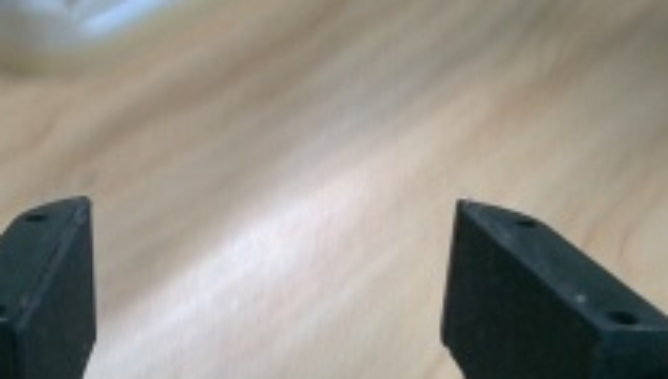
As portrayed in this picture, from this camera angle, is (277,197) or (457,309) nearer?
(457,309)

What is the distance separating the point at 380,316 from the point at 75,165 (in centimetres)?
8.5

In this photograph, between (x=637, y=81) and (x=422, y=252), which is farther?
(x=637, y=81)

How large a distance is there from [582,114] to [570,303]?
15.4 cm

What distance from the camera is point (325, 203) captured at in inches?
7.15

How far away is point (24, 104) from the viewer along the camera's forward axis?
0.18m

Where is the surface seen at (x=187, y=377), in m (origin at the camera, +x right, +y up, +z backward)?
(-0.031, -0.040, -0.145)

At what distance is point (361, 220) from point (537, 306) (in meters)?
0.10

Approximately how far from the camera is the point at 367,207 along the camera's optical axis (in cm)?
18.4

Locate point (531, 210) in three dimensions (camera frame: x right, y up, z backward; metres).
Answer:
(0.050, -0.006, -0.194)

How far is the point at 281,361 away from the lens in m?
0.15

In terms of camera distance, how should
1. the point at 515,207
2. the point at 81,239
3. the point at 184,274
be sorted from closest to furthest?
the point at 81,239, the point at 184,274, the point at 515,207

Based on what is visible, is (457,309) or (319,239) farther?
(319,239)

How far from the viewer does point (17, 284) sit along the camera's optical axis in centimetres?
6.9

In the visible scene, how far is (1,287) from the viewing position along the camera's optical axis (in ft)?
0.22

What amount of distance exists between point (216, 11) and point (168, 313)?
0.355ft

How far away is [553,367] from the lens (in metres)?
0.08

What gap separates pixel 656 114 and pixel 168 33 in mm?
147

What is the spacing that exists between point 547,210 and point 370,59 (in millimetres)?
68

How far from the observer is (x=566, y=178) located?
0.668 ft

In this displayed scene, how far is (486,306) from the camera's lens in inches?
3.76

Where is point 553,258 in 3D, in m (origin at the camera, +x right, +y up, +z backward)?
(0.026, -0.008, -0.089)

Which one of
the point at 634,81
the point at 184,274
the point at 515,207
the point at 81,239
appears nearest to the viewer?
the point at 81,239
